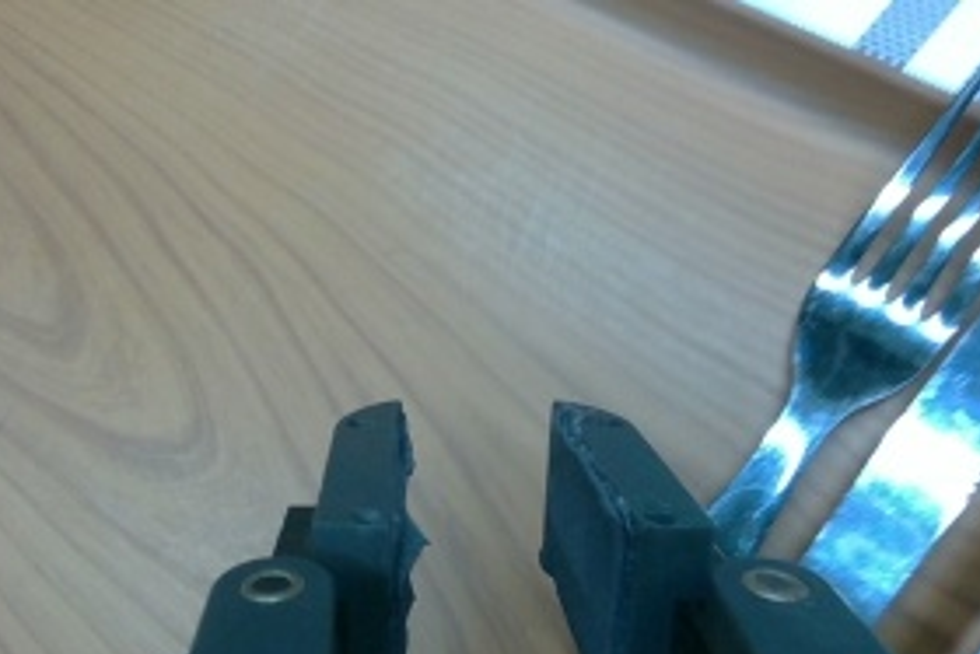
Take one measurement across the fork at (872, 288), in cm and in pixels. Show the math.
Actual size ≈ 2.5 cm
Edges: (830, 256), (946, 346)
Size in the image = sqrt((946 - 830)^2 + (346 - 256)^2) = 147 px
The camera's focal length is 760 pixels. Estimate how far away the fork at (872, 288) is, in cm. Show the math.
Distance = focal length * actual size / size in the image = 760 * 2.5 / 147 = 12.9 cm
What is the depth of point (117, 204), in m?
0.189
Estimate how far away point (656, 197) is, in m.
0.156
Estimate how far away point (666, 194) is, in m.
0.156
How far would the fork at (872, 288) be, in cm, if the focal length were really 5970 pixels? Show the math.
Distance = focal length * actual size / size in the image = 5970 * 2.5 / 147 = 101.5 cm
